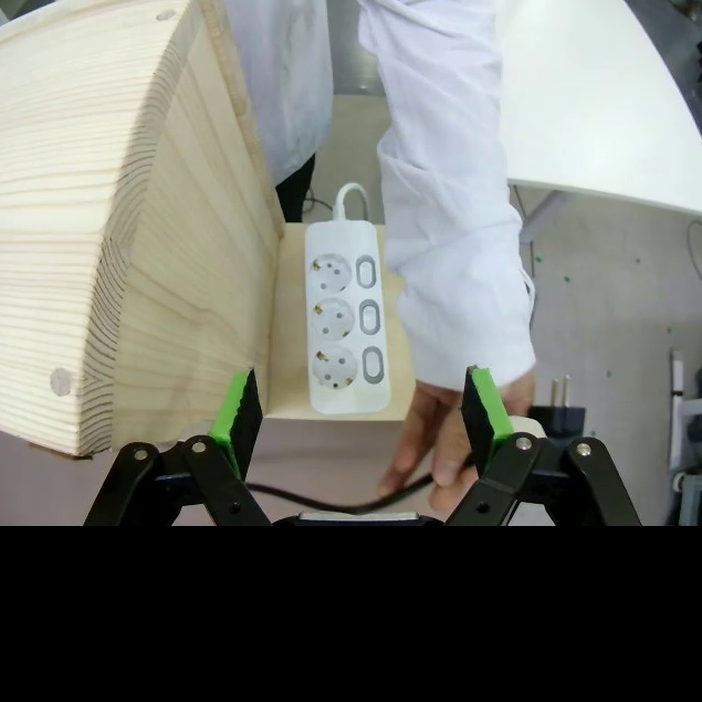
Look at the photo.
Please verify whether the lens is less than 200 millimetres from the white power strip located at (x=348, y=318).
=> No
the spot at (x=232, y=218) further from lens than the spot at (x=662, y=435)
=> No
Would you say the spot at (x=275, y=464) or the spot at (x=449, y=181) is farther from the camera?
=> The spot at (x=275, y=464)
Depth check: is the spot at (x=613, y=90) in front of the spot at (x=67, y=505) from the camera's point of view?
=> No
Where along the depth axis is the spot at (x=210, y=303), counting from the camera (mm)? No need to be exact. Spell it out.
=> Two hundred millimetres
